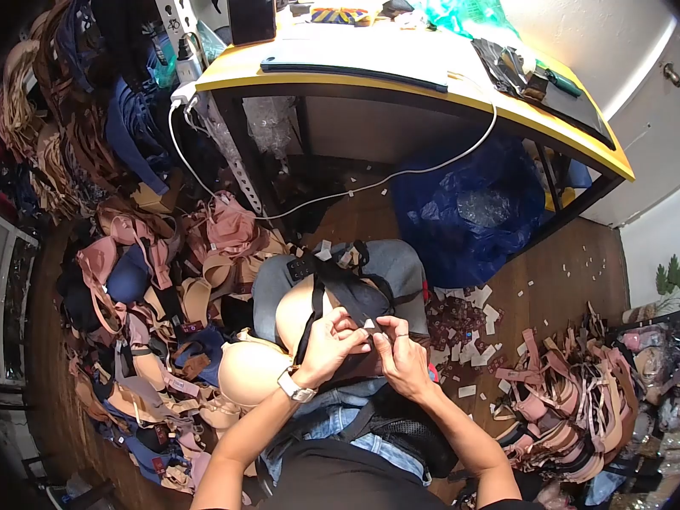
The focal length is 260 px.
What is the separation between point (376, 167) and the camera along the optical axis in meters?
1.015

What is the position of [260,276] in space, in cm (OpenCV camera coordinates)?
(-17.2, 4.6, 54.9)

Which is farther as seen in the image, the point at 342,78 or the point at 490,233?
the point at 490,233

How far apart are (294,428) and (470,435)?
0.290 metres

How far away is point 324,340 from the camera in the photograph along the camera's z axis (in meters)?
0.339

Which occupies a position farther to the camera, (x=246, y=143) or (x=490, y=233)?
(x=490, y=233)

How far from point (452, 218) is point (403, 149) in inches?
15.74

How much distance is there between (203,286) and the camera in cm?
69.1

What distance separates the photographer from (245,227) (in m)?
0.786

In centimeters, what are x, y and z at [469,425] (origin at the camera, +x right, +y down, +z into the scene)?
(18.5, 24.9, 28.4)

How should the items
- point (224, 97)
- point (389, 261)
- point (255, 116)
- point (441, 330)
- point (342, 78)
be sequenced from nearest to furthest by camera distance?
point (342, 78), point (224, 97), point (255, 116), point (389, 261), point (441, 330)

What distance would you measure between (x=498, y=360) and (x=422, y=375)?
680mm

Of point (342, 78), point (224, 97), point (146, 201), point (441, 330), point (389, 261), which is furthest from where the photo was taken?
point (441, 330)

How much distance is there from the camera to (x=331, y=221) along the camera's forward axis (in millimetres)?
961

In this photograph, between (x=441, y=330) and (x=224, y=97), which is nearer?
(x=224, y=97)

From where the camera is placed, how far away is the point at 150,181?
532 millimetres

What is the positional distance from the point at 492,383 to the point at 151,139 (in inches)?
49.78

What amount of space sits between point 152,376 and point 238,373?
0.450 meters

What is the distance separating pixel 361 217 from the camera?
95.7cm

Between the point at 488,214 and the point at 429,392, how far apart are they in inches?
26.35

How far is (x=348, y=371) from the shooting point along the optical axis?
0.412 meters

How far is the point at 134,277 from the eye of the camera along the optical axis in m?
0.583

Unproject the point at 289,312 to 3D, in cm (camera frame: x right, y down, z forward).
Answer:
(-8.6, 9.9, 43.4)
